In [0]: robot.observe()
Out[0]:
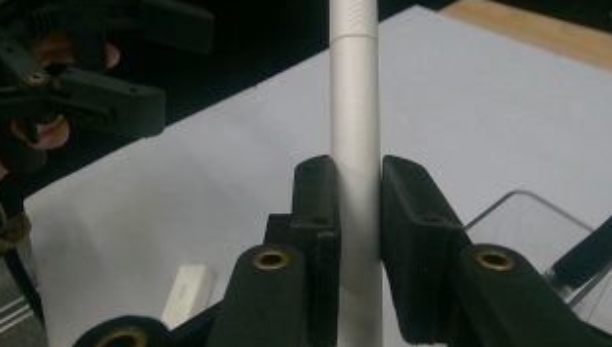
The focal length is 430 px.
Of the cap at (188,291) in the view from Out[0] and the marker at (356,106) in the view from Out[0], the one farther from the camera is the cap.
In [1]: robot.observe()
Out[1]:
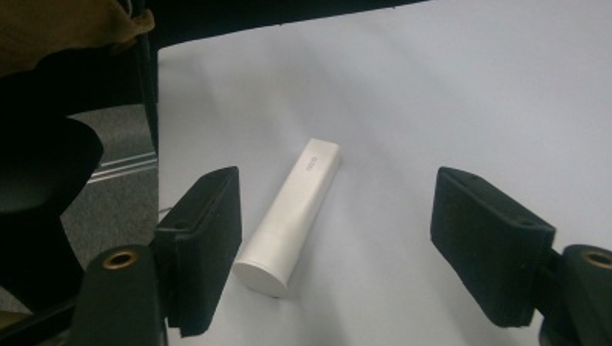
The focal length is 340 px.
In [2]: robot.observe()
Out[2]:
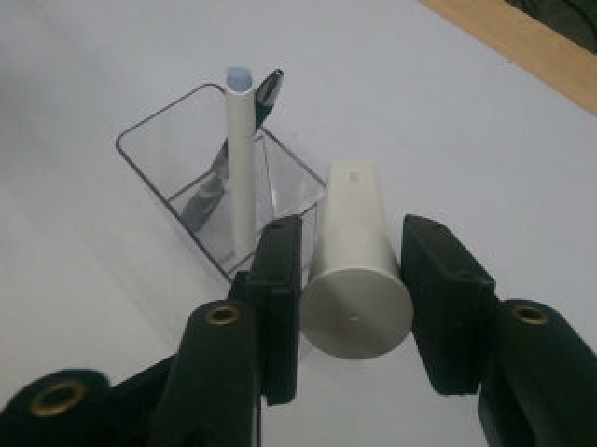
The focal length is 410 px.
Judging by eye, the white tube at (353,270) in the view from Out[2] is 83 mm from the camera.
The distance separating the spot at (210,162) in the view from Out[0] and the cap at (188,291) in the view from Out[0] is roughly 148 mm.
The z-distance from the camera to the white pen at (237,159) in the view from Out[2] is 192 mm.
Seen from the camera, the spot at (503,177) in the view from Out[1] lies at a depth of 201 mm.
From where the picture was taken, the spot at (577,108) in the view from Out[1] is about 241 mm away.
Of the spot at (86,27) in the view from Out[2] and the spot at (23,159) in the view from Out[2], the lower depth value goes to the spot at (23,159) in the view from Out[2].
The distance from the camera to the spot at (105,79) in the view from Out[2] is 356 mm.
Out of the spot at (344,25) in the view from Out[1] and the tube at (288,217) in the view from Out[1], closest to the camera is the tube at (288,217) in the view from Out[1].
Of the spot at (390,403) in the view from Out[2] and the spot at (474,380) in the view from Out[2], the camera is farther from the spot at (390,403) in the view from Out[2].
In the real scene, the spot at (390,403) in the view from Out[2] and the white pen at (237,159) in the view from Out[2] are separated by 168 mm, point to point.
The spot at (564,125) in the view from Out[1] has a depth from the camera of 229 mm.
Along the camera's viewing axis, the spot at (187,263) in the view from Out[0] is 312 mm out.
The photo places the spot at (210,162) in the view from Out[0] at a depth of 391 mm.
